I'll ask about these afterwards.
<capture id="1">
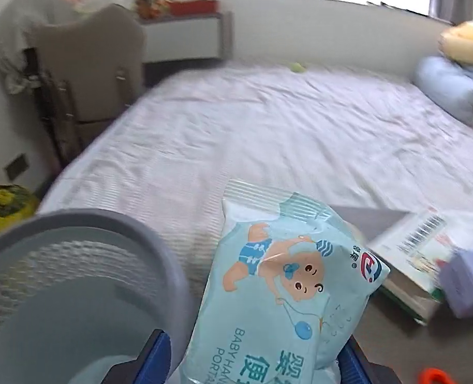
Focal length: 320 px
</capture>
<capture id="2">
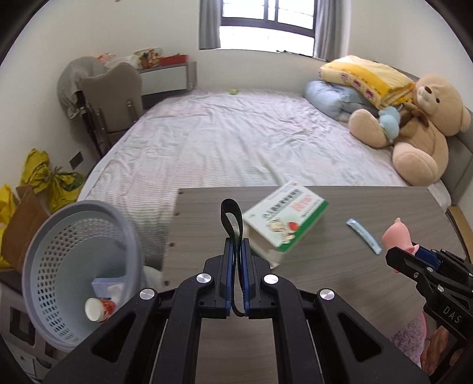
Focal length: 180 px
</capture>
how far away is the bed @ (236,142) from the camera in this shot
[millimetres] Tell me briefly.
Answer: It's about 645 millimetres away.
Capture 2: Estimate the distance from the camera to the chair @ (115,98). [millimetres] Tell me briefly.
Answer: Close to 832 millimetres.
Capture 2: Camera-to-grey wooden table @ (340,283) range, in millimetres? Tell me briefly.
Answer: It's about 198 millimetres away.
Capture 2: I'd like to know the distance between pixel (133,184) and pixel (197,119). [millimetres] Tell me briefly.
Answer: Just about 501 millimetres.
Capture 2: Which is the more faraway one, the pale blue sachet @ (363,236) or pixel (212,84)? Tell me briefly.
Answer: Farther: pixel (212,84)
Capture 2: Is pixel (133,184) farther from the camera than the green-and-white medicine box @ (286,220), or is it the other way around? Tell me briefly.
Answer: It's pixel (133,184).
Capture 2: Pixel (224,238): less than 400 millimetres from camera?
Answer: Yes
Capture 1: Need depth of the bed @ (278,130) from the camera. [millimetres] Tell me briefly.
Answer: Depth: 767 millimetres.
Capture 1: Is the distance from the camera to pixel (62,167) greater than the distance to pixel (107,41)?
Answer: Yes
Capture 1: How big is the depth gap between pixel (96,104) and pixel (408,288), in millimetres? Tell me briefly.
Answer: I'd say 977 millimetres.
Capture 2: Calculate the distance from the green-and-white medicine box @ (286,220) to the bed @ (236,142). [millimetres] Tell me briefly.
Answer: The distance is about 474 millimetres.
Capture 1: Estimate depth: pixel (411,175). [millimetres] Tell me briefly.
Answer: Estimated at 607 millimetres.
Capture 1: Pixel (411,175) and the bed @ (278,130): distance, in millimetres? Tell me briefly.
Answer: Around 329 millimetres, point to point.
